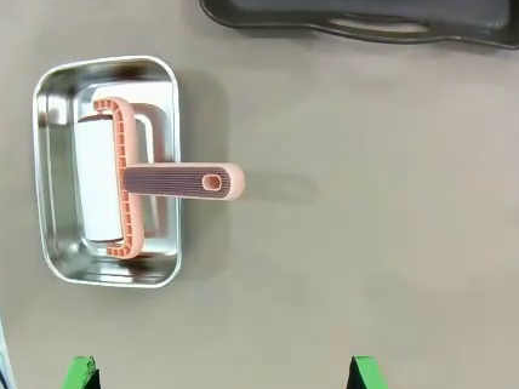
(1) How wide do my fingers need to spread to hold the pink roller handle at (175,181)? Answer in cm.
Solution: Around 2.4 cm
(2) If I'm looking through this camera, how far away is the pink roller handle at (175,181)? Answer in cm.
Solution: Around 30.0 cm
